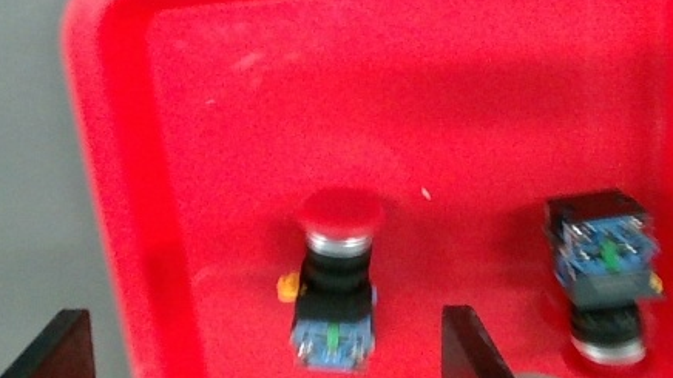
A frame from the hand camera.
To put the red tray at 473,67 dead centre, is aiming the camera a bit more to the right the correct fix?
yes
Someone sharing the camera's viewpoint is told to glance toward the red tray at 473,67. With 12 o'clock straight ahead, should they glance nearer 3 o'clock or 9 o'clock?
3 o'clock
